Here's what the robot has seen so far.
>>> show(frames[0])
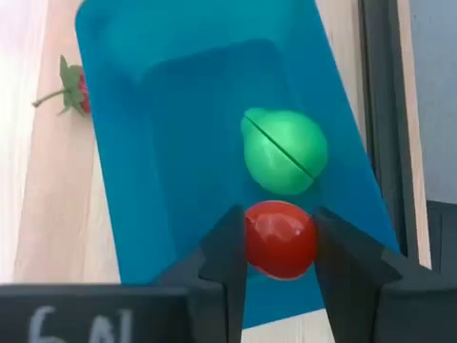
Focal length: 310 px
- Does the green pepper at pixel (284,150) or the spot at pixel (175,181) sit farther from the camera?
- The spot at pixel (175,181) sits farther back.
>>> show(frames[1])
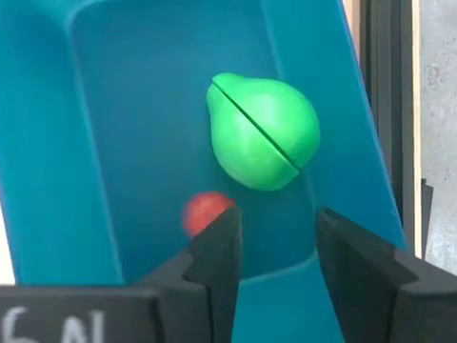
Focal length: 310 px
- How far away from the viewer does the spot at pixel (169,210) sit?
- Around 16.7 cm.
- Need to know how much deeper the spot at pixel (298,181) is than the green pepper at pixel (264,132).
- 4.2 cm behind.
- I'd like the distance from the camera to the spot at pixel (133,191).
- Close to 16.6 cm.
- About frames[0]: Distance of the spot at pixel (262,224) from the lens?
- It's about 9.5 cm away.
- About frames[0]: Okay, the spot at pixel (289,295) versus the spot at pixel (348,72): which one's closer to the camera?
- The spot at pixel (289,295), by the look of it.
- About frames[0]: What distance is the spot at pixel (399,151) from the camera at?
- Approximately 19.1 cm.
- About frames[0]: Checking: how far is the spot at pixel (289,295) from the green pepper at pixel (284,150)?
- I get 7.5 cm.
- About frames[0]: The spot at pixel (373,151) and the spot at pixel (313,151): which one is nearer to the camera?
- The spot at pixel (313,151) is closer.
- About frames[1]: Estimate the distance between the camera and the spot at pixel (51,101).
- Estimated at 13.8 cm.
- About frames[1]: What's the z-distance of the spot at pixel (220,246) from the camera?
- I'd estimate 7.1 cm.
